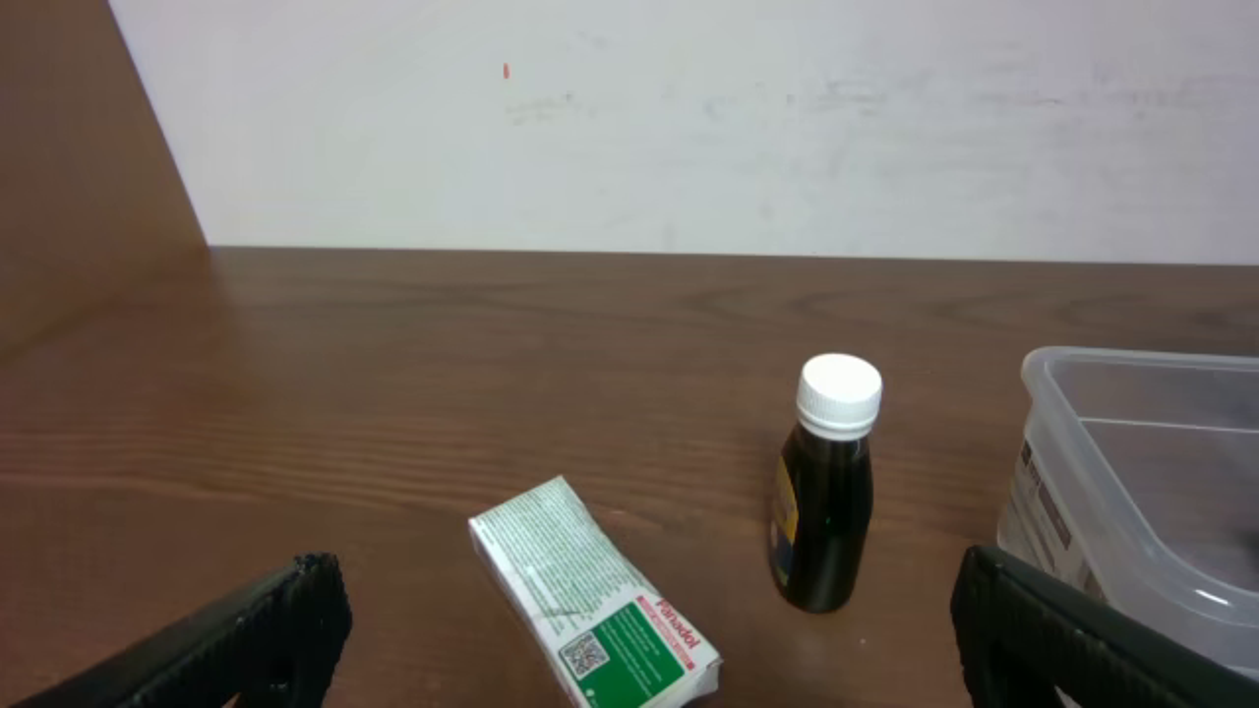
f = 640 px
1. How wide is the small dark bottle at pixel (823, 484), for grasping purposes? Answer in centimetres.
3.7
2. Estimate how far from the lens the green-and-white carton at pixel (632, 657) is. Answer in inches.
9.0
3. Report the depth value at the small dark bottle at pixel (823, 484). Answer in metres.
0.242
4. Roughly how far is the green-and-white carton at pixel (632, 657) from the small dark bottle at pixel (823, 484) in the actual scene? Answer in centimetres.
9.5
